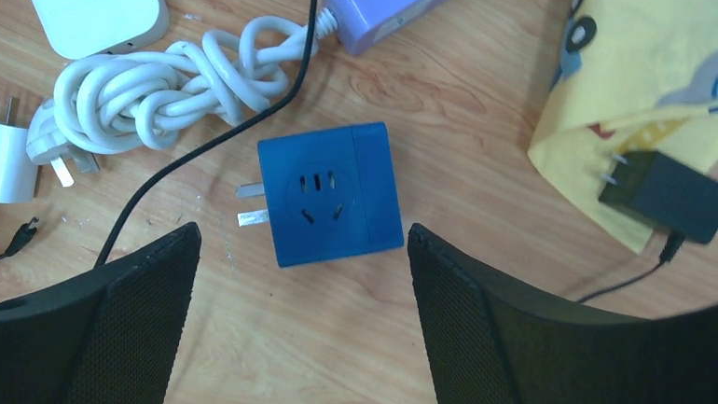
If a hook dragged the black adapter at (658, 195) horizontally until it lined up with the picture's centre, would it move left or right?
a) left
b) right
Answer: a
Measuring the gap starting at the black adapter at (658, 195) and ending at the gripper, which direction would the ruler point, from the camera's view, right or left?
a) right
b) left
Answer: b
